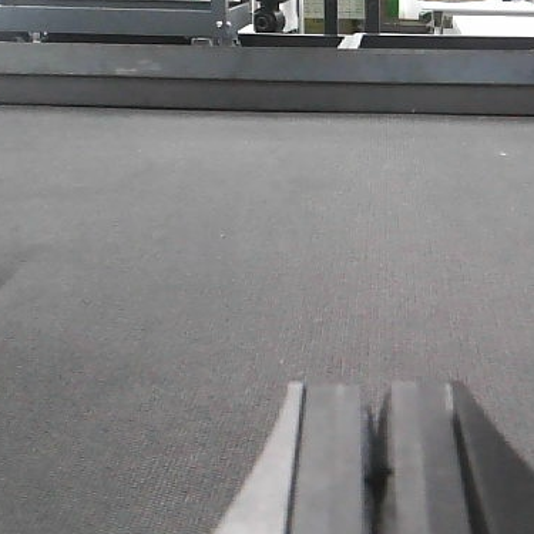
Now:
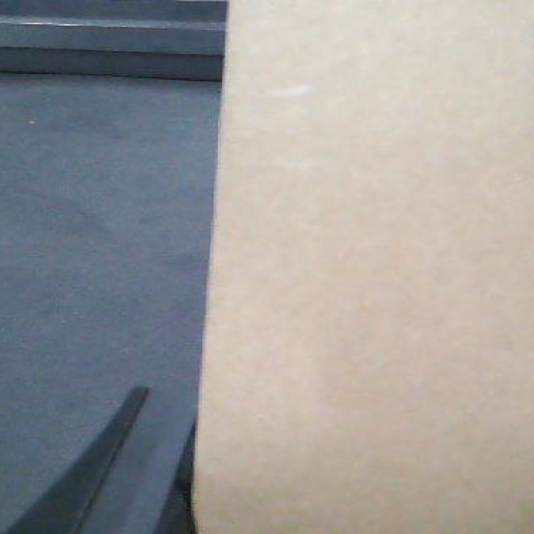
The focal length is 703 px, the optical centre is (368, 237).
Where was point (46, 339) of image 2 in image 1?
out of view
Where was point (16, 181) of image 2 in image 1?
out of view
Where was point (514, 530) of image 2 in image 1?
out of view
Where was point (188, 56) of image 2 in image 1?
[72, 78]
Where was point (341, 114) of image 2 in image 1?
out of view
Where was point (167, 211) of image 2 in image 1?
[23, 208]
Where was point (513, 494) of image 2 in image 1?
out of view
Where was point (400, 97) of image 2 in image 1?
out of view
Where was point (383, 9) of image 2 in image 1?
out of view
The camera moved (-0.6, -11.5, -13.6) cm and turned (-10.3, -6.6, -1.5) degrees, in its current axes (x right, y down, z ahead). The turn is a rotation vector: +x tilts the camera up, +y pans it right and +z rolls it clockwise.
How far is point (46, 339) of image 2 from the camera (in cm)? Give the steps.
In image 1: out of view, so can't triangulate
Depth ≈ 58.7 cm
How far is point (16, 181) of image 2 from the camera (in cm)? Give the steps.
In image 1: out of view, so can't triangulate
Depth ≈ 81.9 cm
